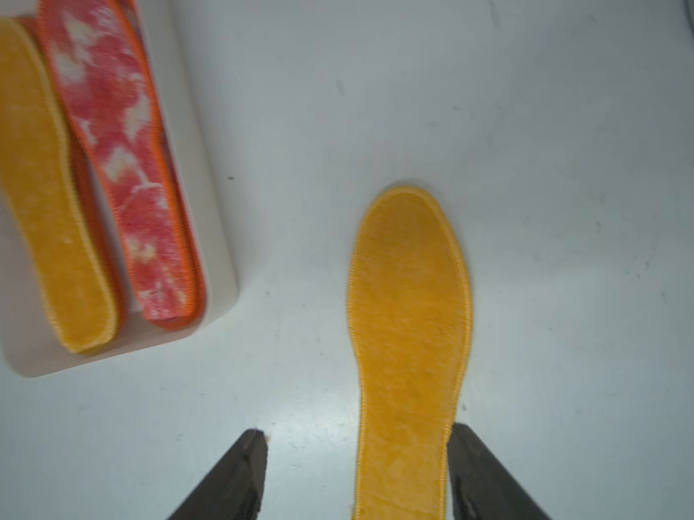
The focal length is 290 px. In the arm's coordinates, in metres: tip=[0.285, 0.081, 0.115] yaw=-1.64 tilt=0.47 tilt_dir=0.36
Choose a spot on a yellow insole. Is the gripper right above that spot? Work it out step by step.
Yellow insole: pixel (408, 302)
Where the gripper would land: (367, 347)
Gap right in the picture ≈ 0.026 m
Gap up in the picture ≈ 0.029 m
Picture right, in the arm's axes = (cos(yaw), sin(yaw)) = (cos(-1.64), sin(-1.64)) = (-0.069, -0.998)
Picture up, in the arm's axes = (-sin(yaw), cos(yaw)) = (0.998, -0.069)
Move = gap right · picture right + gap up · picture up = 0.026 · (-0.069, -0.998) + 0.029 · (0.998, -0.069) = (0.027, -0.028) m
Target = tip + move = (0.285, 0.081) + (0.027, -0.028) = (0.312, 0.053) m
Length of the move = √(0.027² + (-0.028)²) = 0.039 m
Lined up (within 0.02 m)? 0.039 ≥ 0.02, so no
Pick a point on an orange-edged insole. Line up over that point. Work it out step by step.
Orange-edged insole: pixel (93, 49)
Where the gripper would land: (367, 347)
Gap right in the picture ≈ -0.194 m
Gap up in the picture ≈ 0.190 m
Picture right, in the arm's axes = (cos(yaw), sin(yaw)) = (cos(-1.64), sin(-1.64)) = (-0.069, -0.998)
Picture up, in the arm's axes = (-sin(yaw), cos(yaw)) = (0.998, -0.069)
Move = gap right · picture right + gap up · picture up = -0.194 · (-0.069, -0.998) + 0.190 · (0.998, -0.069) = (0.203, 0.181) m
Target = tip + move = (0.285, 0.081) + (0.203, 0.181) = (0.488, 0.262) m
Length of the move = √(0.203² + 0.181²) = 0.272 m
Lined up already (within 0.02 m)? 0.272 ≥ 0.02, so no
